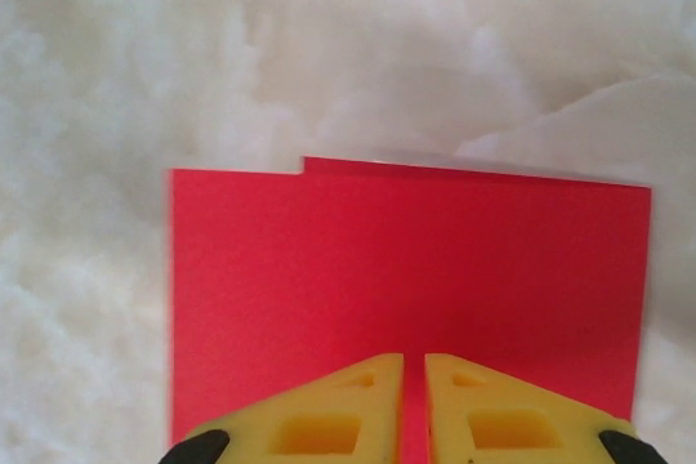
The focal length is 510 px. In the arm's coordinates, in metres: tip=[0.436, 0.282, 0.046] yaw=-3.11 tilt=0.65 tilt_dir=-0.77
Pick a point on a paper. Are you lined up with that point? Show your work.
Paper: pixel (413, 259)
Going straight down, the gripper lands at: (475, 336)
Gap right in the picture ≈ -0.017 m
Gap up in the picture ≈ 0.018 m
Picture right, in the arm's axes = (cos(yaw), sin(yaw)) = (cos(-3.11), sin(-3.11)) = (-1.000, -0.032)
Picture up, in the arm's axes = (-sin(yaw), cos(yaw)) = (0.032, -1.000)
Move = gap right * picture right + gap up * picture up = -0.017 * (-1.000, -0.032) + 0.018 * (0.032, -1.000) = (0.018, -0.017) m
Goal = tip + move = (0.436, 0.282) + (0.018, -0.017) = (0.454, 0.265) m
Distance to move = sqrt(0.018^2 + (-0.017)^2) = 0.025 m
Lined up (within 0.02 m)? 0.025 >= 0.02, so no
